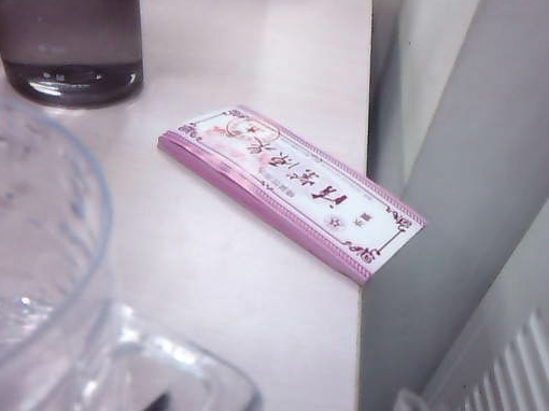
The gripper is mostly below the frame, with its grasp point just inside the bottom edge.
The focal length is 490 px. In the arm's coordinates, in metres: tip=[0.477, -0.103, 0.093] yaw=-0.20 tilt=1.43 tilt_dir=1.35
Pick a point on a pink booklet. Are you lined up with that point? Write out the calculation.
Pink booklet: at (307, 194)
Going straight down, the gripper lands: below the picture
Offset right in the picture ≈ 0.003 m
Offset up in the picture ≈ 0.142 m
Picture right, in the arm's axes = (cos(yaw), sin(yaw)) = (cos(-0.20), sin(-0.20)) = (0.980, -0.199)
Picture up, in the arm's axes = (-sin(yaw), cos(yaw)) = (0.199, 0.980)
Move = offset right × picture right + offset up × picture up = 0.003 × (0.980, -0.199) + 0.142 × (0.199, 0.980) = (0.031, 0.139) m
Target = tip + move = (0.477, -0.103) + (0.031, 0.139) = (0.508, 0.036) m
Length of the move = √(0.031² + 0.139²) = 0.142 m
Lined up (within 0.02 m)? 0.142 ≥ 0.02, so no
